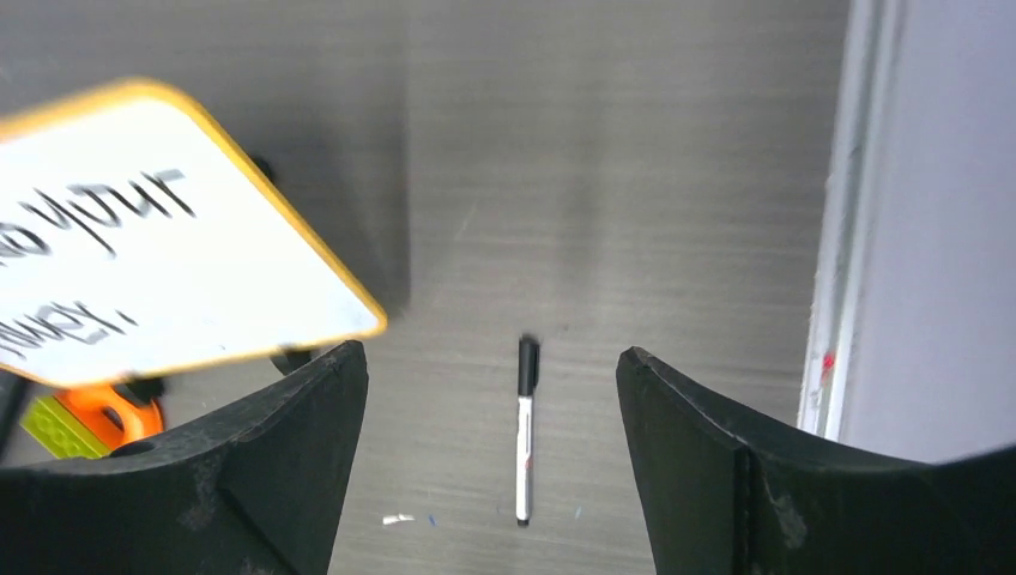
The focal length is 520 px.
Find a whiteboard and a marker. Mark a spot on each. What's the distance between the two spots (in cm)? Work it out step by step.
Whiteboard: pixel (170, 274), depth ≈ 30.0 cm
Marker: pixel (527, 344), depth ≈ 37.3 cm
Difference across the image ≈ 21.7 cm
Depth difference = 37.3 - 30.0 = 7.3 cm
Distance = √(difference across the image² + depth difference²) = √(21.7² + 7.3²) = 22.9 cm
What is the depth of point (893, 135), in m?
0.314
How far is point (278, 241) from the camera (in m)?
0.281
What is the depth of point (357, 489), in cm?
41.5
